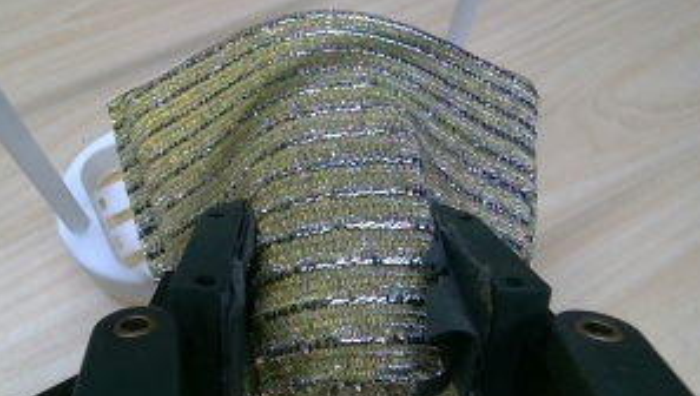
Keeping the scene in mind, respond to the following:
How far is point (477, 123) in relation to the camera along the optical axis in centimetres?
13.4

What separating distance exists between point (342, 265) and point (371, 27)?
0.233ft

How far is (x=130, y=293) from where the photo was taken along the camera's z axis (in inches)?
6.53

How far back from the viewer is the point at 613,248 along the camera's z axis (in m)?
0.21

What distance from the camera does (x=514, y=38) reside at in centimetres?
26.7

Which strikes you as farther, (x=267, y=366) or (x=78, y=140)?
(x=78, y=140)

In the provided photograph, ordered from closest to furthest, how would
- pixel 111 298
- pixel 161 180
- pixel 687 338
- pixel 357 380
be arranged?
pixel 357 380
pixel 161 180
pixel 111 298
pixel 687 338

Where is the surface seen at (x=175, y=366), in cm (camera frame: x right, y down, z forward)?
(-2.1, 2.1, 6.0)

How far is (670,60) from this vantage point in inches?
10.65

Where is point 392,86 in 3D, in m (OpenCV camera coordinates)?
(0.010, -0.026, 0.123)

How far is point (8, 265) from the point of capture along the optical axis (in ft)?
0.59

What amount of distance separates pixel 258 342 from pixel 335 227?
0.97 inches

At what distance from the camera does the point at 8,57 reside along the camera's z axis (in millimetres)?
229

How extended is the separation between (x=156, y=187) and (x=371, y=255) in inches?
2.37

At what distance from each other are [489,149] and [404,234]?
0.05 metres

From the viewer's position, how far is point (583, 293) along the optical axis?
0.20 metres

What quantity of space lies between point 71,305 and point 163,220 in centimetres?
8.8

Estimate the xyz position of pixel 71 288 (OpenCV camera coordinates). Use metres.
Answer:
(-0.103, 0.034, 0.178)

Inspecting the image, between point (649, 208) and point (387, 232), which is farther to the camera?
point (649, 208)

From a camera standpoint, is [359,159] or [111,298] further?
[111,298]

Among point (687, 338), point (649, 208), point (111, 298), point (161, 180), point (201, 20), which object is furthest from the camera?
point (201, 20)

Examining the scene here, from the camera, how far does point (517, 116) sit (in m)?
0.14

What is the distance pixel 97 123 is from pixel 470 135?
0.540ft
